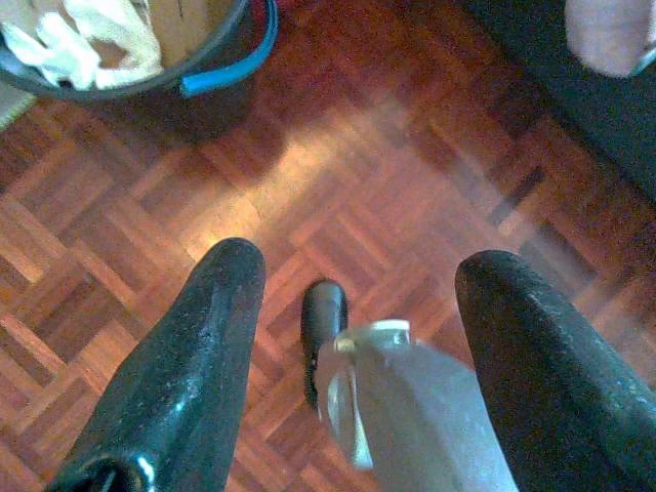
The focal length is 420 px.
Distance of the parquet floor at (338, 185) from the lens? (in centimetres) Number only.
Answer: 64.7
What depth would a depth sensor at the camera report for pixel (438, 239)? (in centimetres) Number only.
Answer: 65.3
Tell me the distance between the parquet floor at (338, 185) and pixel (62, 73). (in centimetres) Number only.
Answer: 37.6
From where this photo was taken, how far away is pixel (36, 341)? (in centimetres) Number only.
Answer: 60.7
Which lies at the greater depth: pixel (220, 41) or pixel (368, 211)?
Answer: pixel (368, 211)
How far away from the viewer does pixel (386, 204) sit? (in centimetres) Number only.
Answer: 65.0
